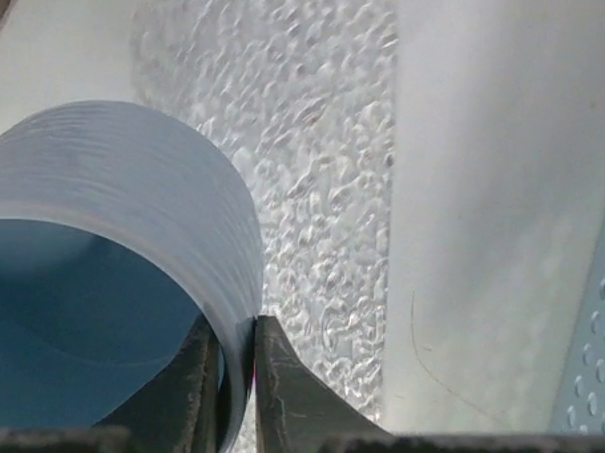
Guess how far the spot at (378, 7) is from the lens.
Looks like 24.7 cm.
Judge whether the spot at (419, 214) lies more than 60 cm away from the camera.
No
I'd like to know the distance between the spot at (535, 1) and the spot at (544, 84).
They're about 3.3 cm apart.
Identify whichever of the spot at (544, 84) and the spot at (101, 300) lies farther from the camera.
It would be the spot at (544, 84).
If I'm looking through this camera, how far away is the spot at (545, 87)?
The spot at (545, 87) sits about 25.1 cm away.
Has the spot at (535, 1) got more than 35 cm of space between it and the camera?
No
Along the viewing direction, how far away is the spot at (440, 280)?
It's about 27.1 cm away.
